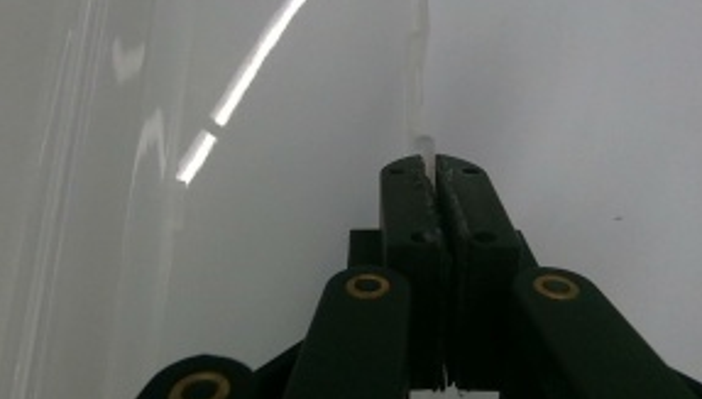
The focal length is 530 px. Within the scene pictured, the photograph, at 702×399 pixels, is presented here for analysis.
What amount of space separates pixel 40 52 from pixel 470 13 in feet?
0.463

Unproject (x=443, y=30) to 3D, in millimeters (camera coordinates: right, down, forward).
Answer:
(27, -49, 149)

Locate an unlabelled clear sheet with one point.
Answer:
(231,116)

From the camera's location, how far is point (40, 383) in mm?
147

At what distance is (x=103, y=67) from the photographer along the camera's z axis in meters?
0.173

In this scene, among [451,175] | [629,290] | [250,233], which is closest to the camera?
[451,175]

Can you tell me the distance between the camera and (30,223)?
168mm

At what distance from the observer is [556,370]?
5.9 centimetres

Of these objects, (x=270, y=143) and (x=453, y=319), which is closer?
(x=453, y=319)

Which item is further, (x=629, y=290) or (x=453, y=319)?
(x=629, y=290)

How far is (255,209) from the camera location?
0.149 metres

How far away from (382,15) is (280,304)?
0.287 feet

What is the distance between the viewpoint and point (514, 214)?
0.436 feet

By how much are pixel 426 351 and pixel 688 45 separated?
114mm

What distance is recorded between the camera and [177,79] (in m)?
0.166

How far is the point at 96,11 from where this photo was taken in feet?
0.584

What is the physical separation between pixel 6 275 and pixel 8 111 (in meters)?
0.053

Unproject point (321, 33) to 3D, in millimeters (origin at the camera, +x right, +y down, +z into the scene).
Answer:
(-9, -50, 158)
